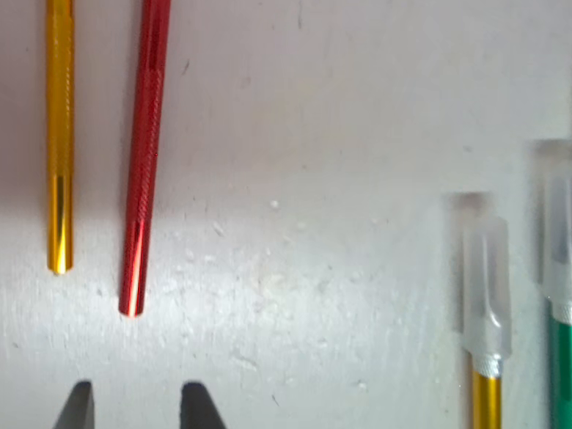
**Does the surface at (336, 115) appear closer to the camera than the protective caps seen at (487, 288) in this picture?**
yes

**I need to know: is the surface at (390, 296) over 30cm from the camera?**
no

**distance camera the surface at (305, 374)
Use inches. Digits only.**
6.8

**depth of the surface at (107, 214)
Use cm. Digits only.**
13.4

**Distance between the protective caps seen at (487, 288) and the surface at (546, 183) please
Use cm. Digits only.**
3.4

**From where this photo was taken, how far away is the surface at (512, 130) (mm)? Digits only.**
171

